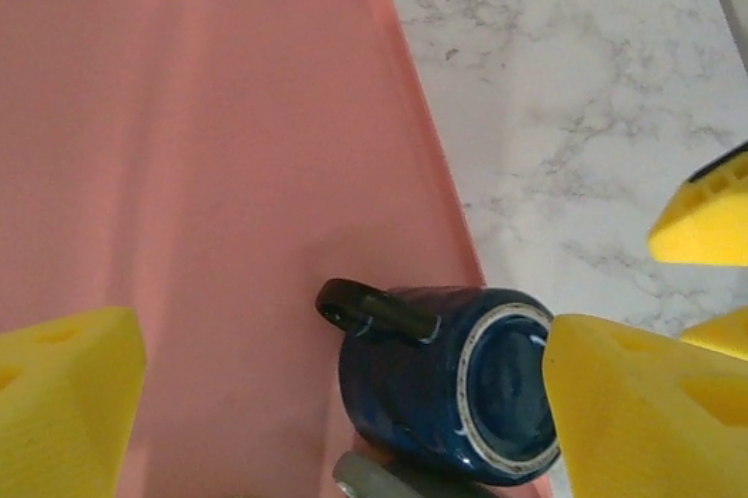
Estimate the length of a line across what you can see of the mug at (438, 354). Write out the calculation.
Physical span ≈ 7.8 cm
Opposite edges: (431, 467), (443, 288)
Span in the image = √((443 − 431)² + (467 − 288)²) = 179 px
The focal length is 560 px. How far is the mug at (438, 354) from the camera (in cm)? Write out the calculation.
Distance = focal length × physical span ÷ span in the image = 560 × 7.8 ÷ 179 = 24.4 cm
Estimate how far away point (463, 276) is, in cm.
34.3
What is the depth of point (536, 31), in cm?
43.6
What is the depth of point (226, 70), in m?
0.297
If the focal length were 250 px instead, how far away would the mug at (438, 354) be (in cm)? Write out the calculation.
Distance = focal length × physical span ÷ span in the image = 250 × 7.8 ÷ 179 = 10.9 cm
